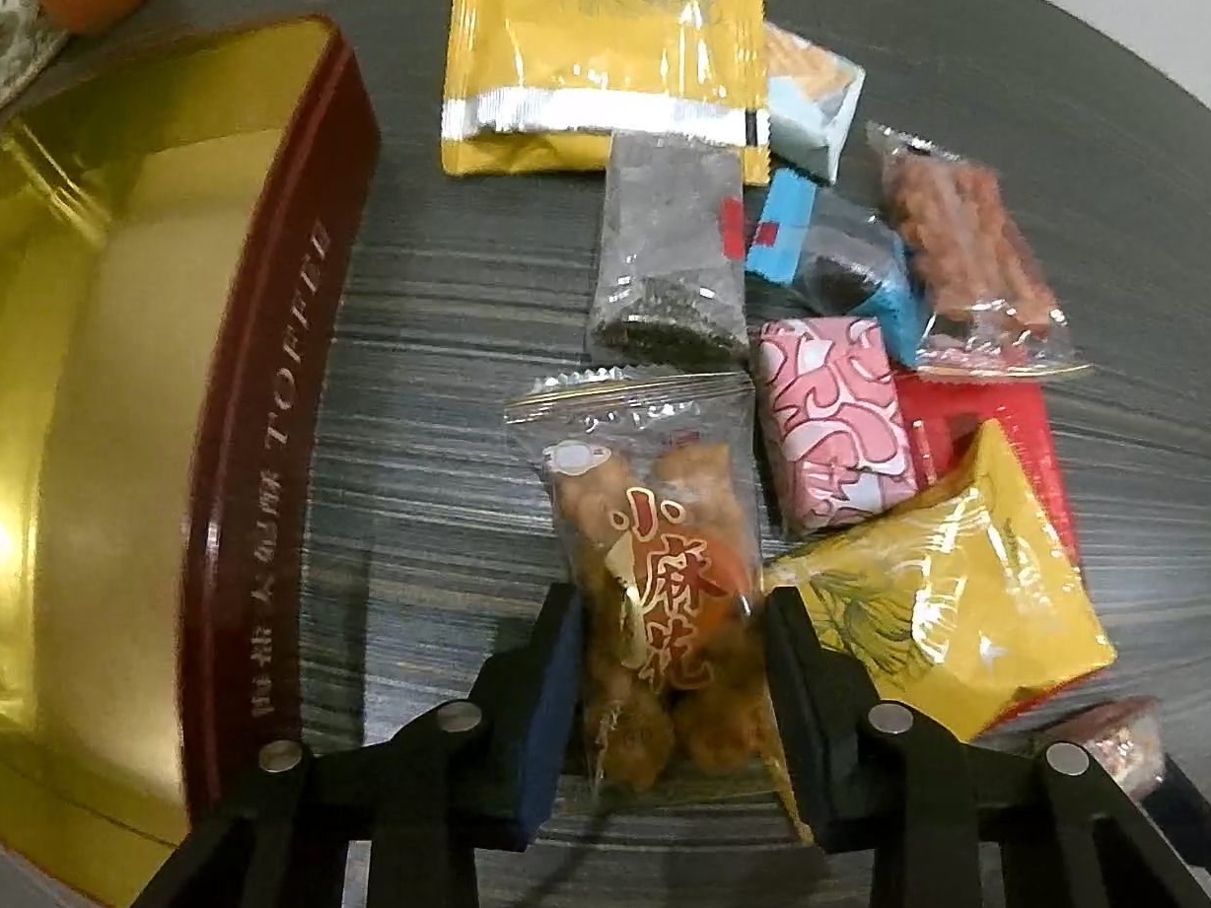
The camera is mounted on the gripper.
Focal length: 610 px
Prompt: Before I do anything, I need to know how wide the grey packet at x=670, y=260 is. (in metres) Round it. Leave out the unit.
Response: 0.03

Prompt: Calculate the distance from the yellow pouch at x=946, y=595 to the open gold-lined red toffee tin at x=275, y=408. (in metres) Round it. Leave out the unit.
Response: 0.16

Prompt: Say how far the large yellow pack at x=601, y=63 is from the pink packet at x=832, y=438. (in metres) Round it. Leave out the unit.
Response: 0.12

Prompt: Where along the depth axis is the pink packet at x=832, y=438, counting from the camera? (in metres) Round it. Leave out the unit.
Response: 0.13

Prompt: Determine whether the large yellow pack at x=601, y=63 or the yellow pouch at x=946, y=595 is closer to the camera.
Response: yellow pouch

